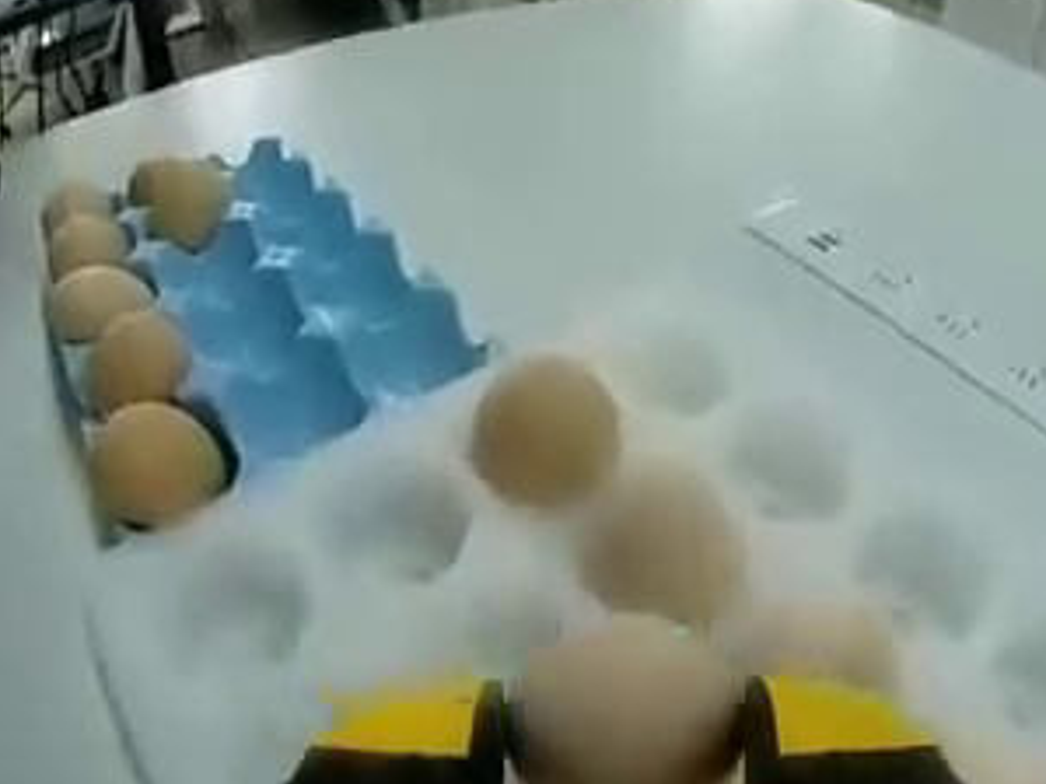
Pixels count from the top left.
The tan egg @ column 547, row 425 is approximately 0.041 m in width.
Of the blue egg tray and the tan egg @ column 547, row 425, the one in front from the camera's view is the tan egg.
